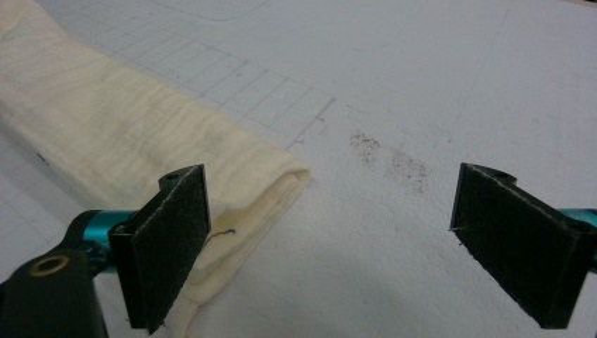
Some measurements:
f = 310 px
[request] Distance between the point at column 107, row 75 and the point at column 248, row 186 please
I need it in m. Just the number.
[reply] 0.128
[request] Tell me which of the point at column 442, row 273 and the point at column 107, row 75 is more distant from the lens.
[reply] point at column 107, row 75
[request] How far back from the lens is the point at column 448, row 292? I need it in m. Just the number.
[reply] 0.128
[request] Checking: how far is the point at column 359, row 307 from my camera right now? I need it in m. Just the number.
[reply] 0.124
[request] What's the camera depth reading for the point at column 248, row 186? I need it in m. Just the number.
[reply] 0.134
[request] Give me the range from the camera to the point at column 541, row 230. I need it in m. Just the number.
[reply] 0.066
